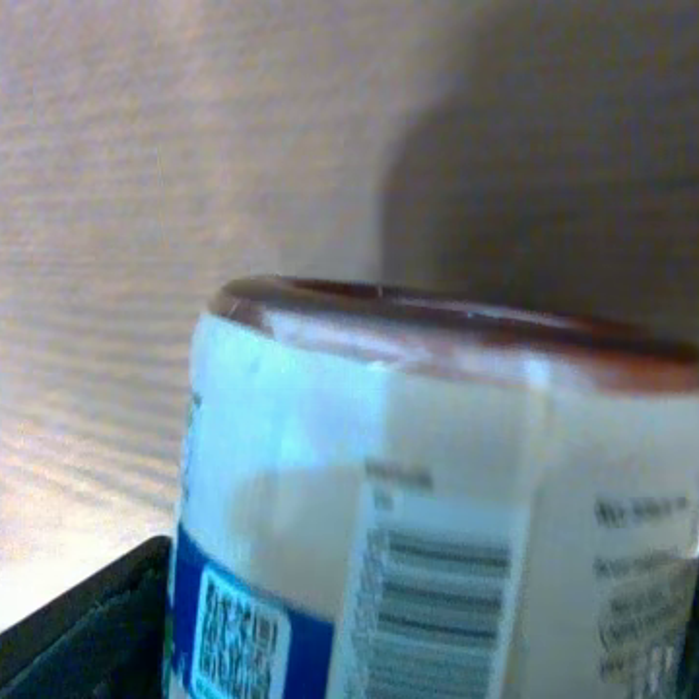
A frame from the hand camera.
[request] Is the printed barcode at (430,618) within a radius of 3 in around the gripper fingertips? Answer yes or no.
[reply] Yes
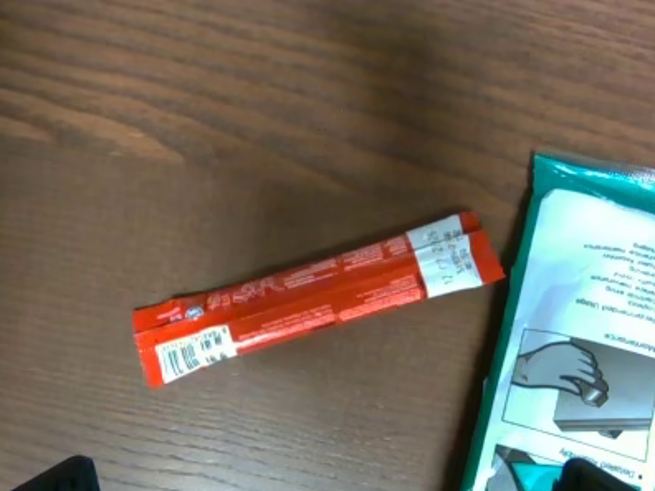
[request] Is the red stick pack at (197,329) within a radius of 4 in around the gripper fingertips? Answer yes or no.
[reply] No
